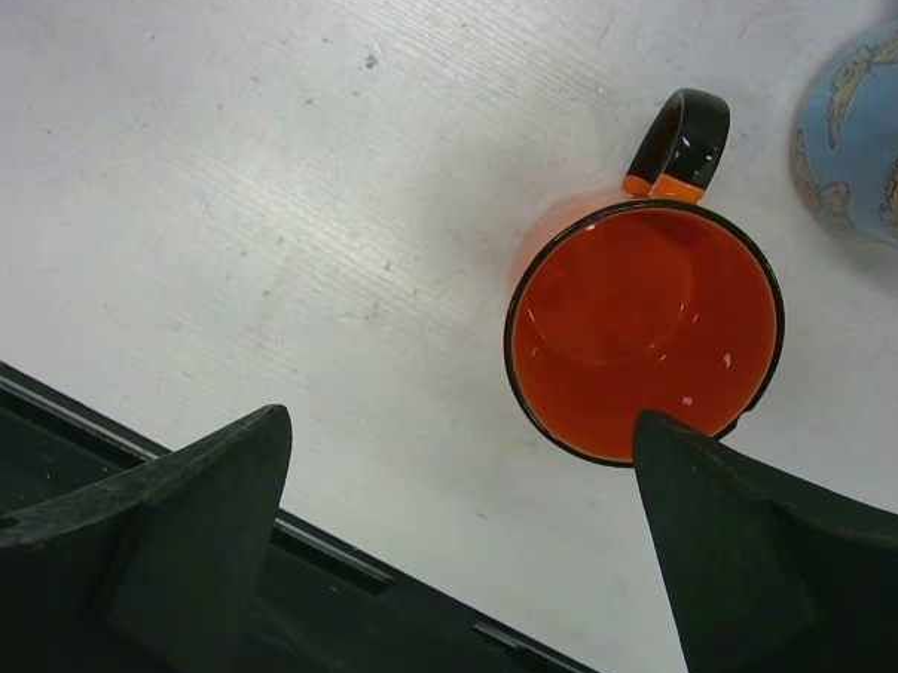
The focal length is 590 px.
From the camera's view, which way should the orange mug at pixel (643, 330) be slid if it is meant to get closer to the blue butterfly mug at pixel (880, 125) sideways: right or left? Right
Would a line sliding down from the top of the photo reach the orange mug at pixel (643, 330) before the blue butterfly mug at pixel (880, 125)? No
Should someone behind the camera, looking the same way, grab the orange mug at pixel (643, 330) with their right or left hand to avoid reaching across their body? Right
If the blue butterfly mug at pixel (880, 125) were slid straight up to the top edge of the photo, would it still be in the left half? No
